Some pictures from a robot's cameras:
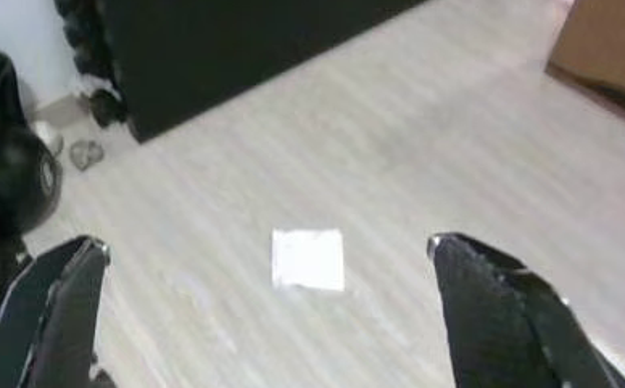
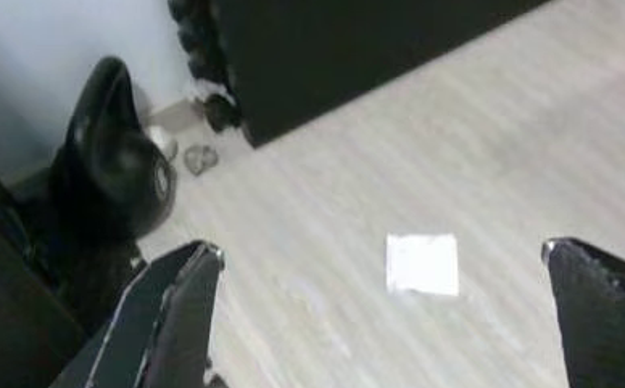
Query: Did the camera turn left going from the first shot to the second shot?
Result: Yes
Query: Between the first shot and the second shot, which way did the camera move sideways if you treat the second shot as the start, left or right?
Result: Right
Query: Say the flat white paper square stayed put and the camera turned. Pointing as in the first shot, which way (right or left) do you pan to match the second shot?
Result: Left
